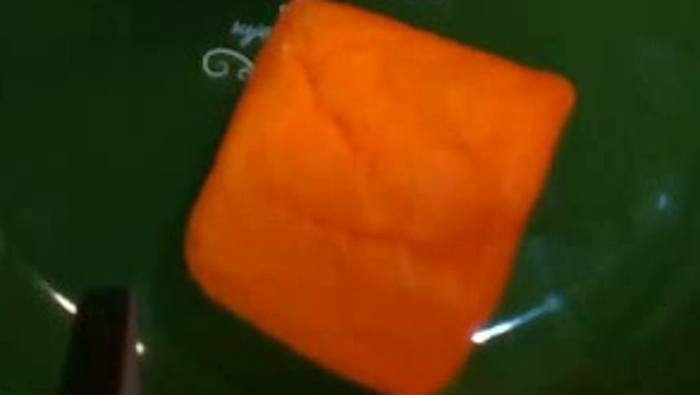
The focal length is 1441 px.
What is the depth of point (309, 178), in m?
0.222
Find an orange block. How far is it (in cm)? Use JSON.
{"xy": [378, 190], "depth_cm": 21.9}
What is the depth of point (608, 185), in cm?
27.4
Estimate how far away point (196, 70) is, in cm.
28.1
